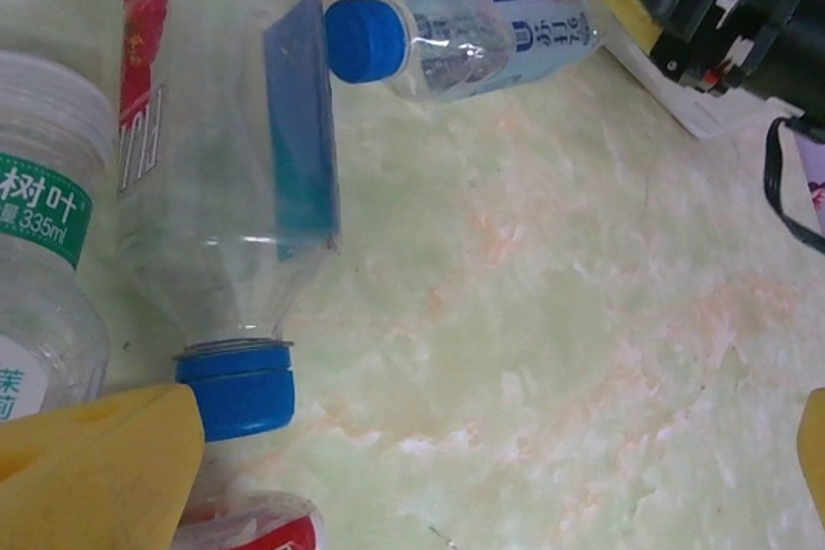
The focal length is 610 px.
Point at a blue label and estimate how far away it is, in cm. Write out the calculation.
Position in the image: (300, 131)
Endpoints: (269, 124), (332, 119)
Apparent size = √((332 − 269)² + (124 − 119)²) = 63 px
True size ≈ 2.0 cm
Depth = focal length × true size ÷ apparent size = 610 × 2.0 ÷ 63 = 19.4 cm
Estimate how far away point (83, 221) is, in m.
0.149
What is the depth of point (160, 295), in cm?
15.9
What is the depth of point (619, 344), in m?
0.344
